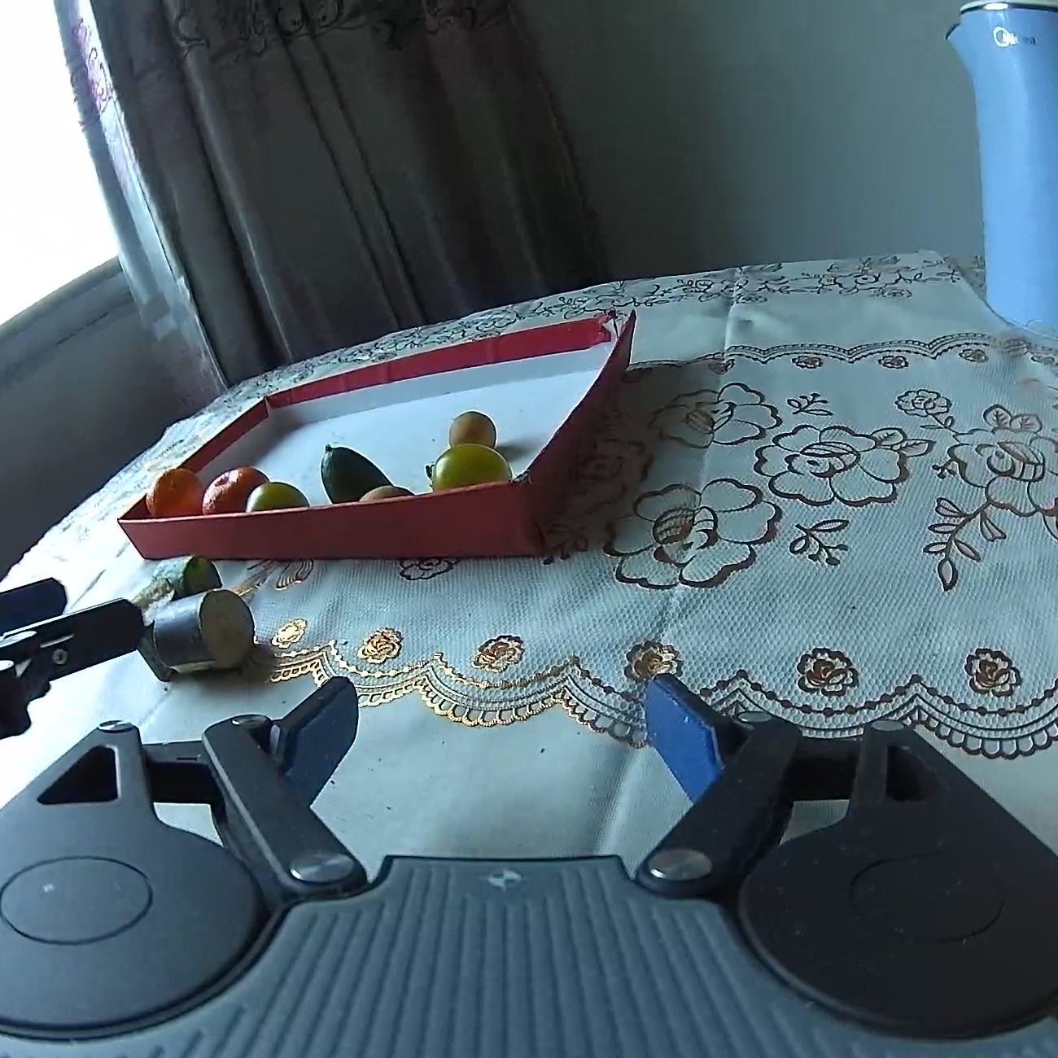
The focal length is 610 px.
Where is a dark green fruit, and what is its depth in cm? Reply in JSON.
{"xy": [351, 475], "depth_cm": 29.0}
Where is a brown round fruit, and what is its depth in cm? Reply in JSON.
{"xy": [474, 427], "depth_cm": 31.3}
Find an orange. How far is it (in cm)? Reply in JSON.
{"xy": [175, 494], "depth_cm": 37.4}
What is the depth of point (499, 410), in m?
0.371
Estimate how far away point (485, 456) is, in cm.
26.4
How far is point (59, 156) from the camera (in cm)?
70.4
